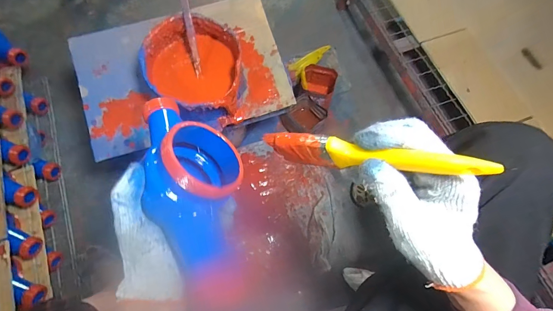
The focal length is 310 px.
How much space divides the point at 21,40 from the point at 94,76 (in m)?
0.60

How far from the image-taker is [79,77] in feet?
1.90

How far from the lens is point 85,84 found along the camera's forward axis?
1.892 ft

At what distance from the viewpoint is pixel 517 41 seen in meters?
0.74

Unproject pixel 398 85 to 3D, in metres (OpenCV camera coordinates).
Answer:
(0.337, -0.192, 0.869)

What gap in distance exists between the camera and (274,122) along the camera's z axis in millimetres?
830

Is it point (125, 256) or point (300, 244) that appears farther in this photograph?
point (300, 244)

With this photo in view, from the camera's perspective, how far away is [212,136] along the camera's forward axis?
0.33 m

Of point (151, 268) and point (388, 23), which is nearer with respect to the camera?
point (151, 268)

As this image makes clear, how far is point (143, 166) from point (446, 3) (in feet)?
2.98

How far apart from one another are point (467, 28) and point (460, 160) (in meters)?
0.78

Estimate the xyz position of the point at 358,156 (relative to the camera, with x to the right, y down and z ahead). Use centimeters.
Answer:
(6.4, 0.1, 24.5)

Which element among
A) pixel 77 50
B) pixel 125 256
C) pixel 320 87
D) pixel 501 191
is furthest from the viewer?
pixel 320 87

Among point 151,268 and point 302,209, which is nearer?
point 151,268

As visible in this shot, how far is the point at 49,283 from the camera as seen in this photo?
629mm

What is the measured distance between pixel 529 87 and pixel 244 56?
2.112 ft

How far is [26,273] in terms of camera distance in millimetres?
616

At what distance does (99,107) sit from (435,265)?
57.7cm

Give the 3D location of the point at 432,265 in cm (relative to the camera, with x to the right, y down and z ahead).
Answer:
(12.3, 8.7, 24.8)

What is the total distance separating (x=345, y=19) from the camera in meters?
0.95

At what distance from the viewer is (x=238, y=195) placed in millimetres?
749

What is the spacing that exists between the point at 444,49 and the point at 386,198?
2.557 ft

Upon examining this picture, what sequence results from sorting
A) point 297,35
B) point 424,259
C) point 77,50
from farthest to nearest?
1. point 297,35
2. point 77,50
3. point 424,259
